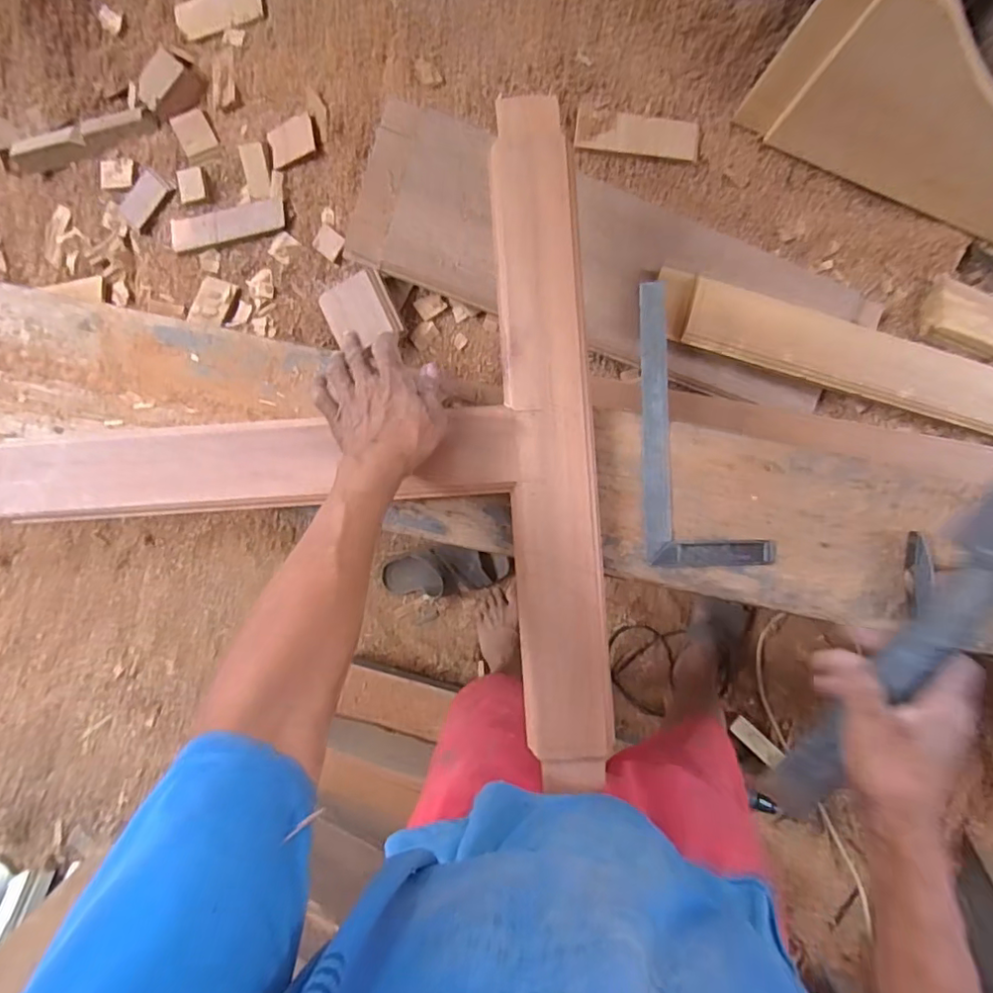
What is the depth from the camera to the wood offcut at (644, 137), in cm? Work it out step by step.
Opposite edges: (574, 127), (699, 141)
Actual size across the line of sight: about 15.8 cm
Apparent size = sqrt((699 - 574)^2 + (141 - 127)^2) = 126 px
Focal length: about 570 px
Depth = focal length * actual size / apparent size = 570 * 15.8 / 126 = 71.5 cm
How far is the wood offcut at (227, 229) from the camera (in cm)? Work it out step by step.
Opposite edges: (170, 239), (285, 212)
Actual size across the line of sight: about 16.2 cm
Apparent size = sqrt((285 - 170)^2 + (239 - 212)^2) = 118 px
Depth = focal length * actual size / apparent size = 570 * 16.2 / 118 = 78.3 cm
